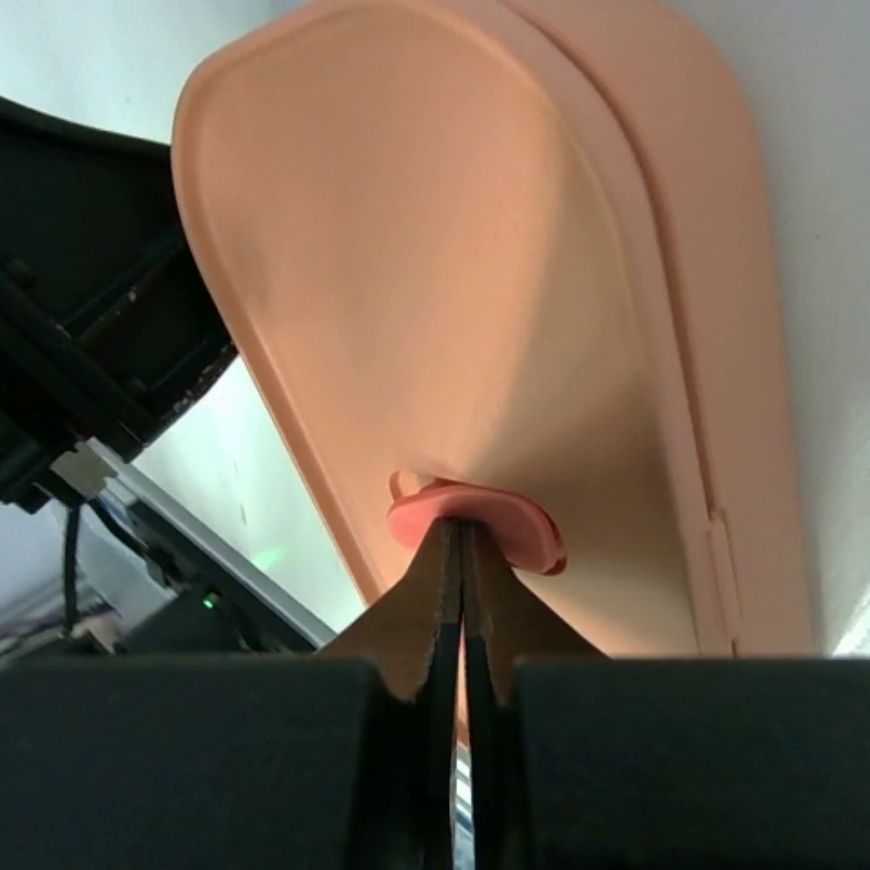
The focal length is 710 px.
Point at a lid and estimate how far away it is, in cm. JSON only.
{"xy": [466, 289], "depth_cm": 11.1}
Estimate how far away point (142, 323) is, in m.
0.146
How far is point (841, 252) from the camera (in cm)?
11.8
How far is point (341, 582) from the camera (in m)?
0.325
